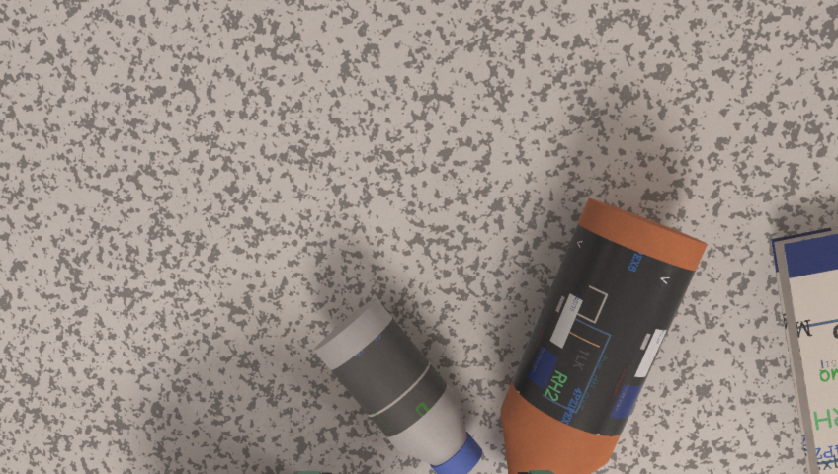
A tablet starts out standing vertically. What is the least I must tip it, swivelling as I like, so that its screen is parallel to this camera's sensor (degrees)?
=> 80
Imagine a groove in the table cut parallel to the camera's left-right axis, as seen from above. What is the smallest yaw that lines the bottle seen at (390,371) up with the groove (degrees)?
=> 51
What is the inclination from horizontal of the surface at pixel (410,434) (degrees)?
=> 10
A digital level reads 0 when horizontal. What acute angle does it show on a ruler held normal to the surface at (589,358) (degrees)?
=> 77
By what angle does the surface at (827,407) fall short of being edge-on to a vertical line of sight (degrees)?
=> 90
